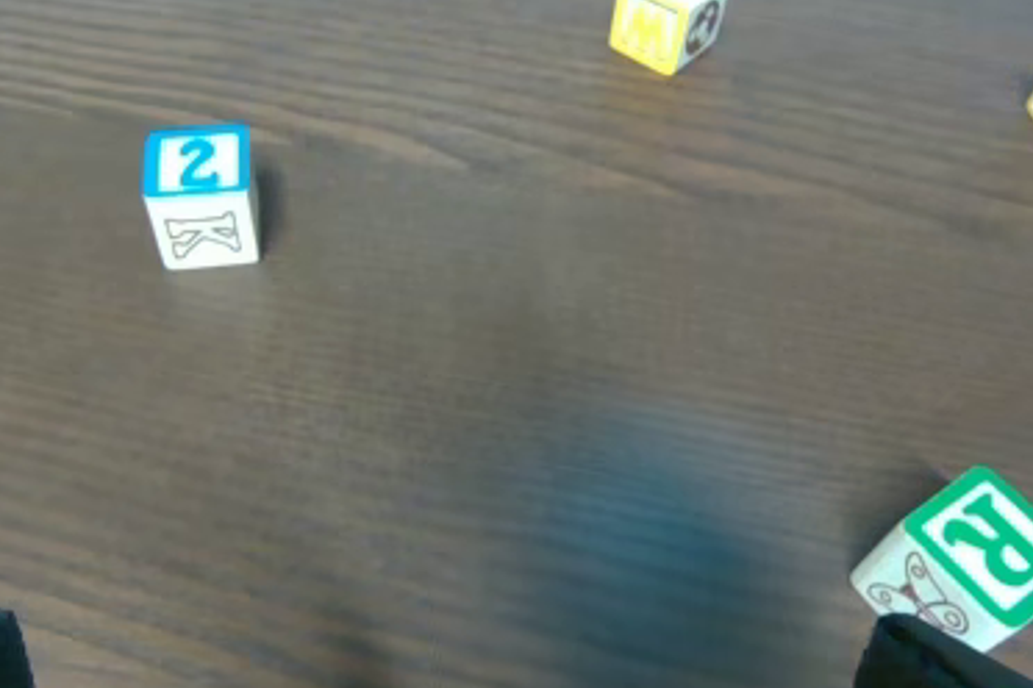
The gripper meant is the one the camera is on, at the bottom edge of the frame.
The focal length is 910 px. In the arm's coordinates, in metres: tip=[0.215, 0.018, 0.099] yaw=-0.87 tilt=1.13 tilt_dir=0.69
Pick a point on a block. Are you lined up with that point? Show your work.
Block: pixel (973, 564)
Spot straight below the gripper: below the picture
Offset right in the picture: about 0.118 m
Offset up in the picture: about 0.050 m
Picture right, in the arm's axes = (cos(yaw), sin(yaw)) = (cos(-0.87), sin(-0.87)) = (0.645, -0.764)
Picture up, in the arm's axes = (-sin(yaw), cos(yaw)) = (0.764, 0.645)
Move = offset right * picture right + offset up * picture up = 0.118 * (0.645, -0.764) + 0.050 * (0.764, 0.645) = (0.114, -0.058) m
Target = tip + move = (0.215, 0.018) + (0.114, -0.058) = (0.329, -0.040) m
Distance to move = sqrt(0.114^2 + (-0.058)^2) = 0.128 m
Lined up (within 0.02 m)? 0.128 >= 0.02, so no
